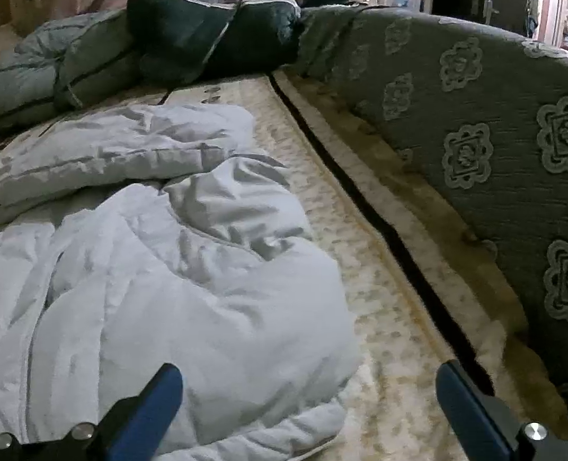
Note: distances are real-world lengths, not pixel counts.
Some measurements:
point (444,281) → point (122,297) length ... 24.6 cm
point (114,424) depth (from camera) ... 6.8 cm
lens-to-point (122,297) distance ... 18.1 cm
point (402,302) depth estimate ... 24.2 cm
